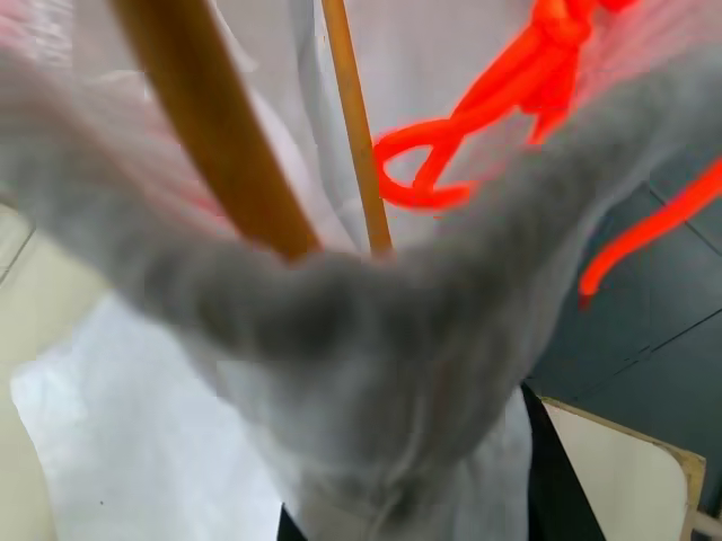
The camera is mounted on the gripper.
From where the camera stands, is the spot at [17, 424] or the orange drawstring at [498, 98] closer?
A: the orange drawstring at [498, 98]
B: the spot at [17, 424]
A
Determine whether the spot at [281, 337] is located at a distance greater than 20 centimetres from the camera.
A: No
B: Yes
A
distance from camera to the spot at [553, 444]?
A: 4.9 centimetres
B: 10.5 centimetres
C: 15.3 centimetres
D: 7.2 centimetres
D
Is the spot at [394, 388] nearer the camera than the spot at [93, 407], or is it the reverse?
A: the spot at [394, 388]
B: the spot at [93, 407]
A
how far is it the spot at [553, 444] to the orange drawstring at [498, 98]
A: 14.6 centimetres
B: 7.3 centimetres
A
